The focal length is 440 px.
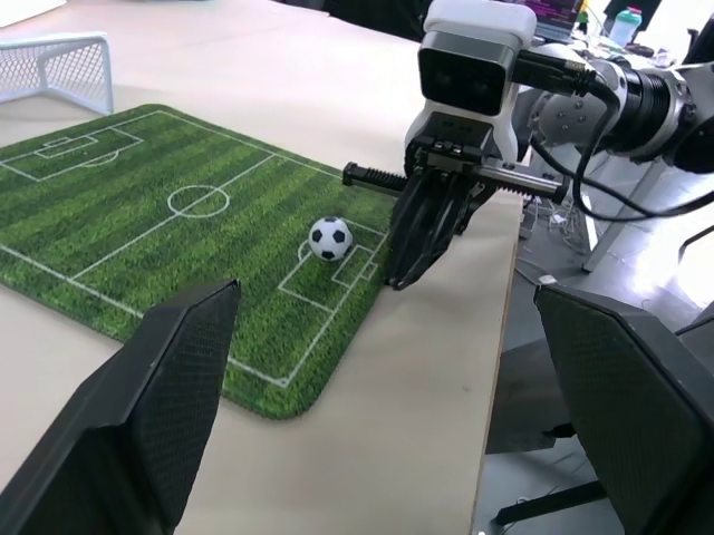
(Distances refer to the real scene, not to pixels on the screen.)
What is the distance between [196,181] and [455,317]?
178 millimetres

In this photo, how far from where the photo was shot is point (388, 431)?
0.159m

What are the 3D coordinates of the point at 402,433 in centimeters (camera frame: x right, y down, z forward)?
(1.6, 6.0, 15.9)

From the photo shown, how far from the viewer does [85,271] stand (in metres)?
0.196

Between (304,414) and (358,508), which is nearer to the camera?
(358,508)

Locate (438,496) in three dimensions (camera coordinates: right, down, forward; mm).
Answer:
(27, 74, 143)

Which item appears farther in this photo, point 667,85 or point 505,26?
point 667,85

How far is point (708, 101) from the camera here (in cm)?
29.0

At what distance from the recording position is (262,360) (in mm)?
174

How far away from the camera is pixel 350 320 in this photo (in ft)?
0.662

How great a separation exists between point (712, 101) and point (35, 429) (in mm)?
405

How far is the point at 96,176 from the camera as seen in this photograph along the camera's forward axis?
25.7 centimetres

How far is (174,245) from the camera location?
22.1cm

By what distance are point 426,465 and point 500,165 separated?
15.2 centimetres

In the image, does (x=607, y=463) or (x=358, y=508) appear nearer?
(x=607, y=463)

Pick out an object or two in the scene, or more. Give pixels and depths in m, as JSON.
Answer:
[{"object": "ball", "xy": [331, 237], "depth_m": 0.230}]

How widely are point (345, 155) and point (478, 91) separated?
0.529 feet

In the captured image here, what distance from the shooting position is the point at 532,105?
0.978 ft
